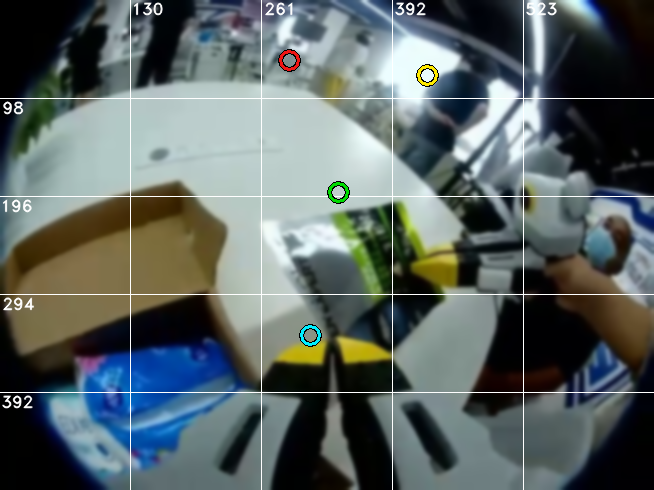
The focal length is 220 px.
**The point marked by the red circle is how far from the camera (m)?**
1.66 m.

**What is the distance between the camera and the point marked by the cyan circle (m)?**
0.21 m.

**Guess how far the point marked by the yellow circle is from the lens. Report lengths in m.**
3.28 m.

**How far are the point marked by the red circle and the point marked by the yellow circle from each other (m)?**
3.42 m.

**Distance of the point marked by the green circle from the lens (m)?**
0.39 m.

